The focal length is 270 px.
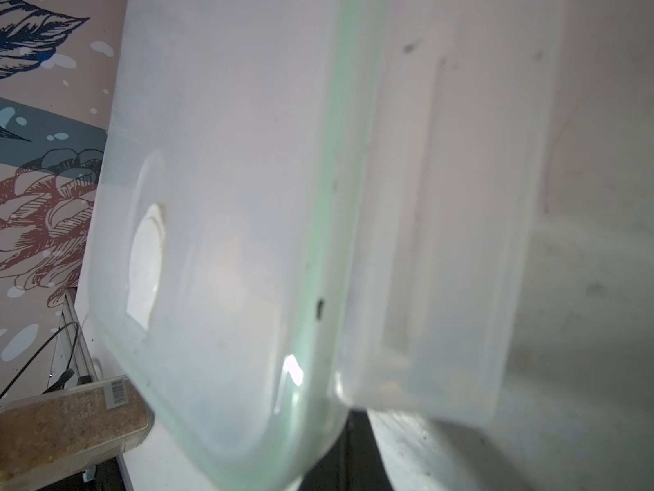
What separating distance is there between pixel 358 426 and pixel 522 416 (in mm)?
56

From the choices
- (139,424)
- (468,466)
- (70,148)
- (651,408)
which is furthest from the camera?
(70,148)

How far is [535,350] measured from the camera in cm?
8.5

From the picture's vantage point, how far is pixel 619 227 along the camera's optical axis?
2.89 inches

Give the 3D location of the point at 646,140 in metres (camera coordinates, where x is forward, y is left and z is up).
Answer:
(0.071, -0.088, 0.027)

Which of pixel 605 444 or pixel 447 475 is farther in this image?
pixel 447 475

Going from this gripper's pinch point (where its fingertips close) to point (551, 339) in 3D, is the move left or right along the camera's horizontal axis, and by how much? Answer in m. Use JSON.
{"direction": "right", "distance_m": 0.065}

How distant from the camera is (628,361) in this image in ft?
0.233

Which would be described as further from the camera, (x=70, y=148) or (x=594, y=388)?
(x=70, y=148)

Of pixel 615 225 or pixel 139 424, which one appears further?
pixel 139 424

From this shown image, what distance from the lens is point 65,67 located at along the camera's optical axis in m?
0.431

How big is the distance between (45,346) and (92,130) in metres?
0.377

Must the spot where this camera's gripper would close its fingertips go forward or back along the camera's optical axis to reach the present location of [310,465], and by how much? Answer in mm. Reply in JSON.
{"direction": "forward", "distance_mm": 23}

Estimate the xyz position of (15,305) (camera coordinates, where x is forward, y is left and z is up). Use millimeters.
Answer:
(486, 519, -93)

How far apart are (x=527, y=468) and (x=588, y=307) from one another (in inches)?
2.02

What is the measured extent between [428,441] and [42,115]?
0.623m

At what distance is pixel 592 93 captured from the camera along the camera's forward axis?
7.9cm

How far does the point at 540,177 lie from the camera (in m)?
0.086

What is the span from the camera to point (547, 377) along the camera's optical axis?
82mm

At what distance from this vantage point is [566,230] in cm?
8.1

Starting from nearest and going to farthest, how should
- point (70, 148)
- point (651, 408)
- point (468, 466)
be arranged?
1. point (651, 408)
2. point (468, 466)
3. point (70, 148)

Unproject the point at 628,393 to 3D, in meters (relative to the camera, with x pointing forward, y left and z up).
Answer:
(0.071, -0.082, -0.037)

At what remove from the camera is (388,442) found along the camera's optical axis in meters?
0.114

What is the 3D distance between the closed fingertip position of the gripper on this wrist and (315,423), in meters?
0.031

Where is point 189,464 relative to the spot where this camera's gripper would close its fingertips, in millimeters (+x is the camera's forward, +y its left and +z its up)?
(110, 105, -98)
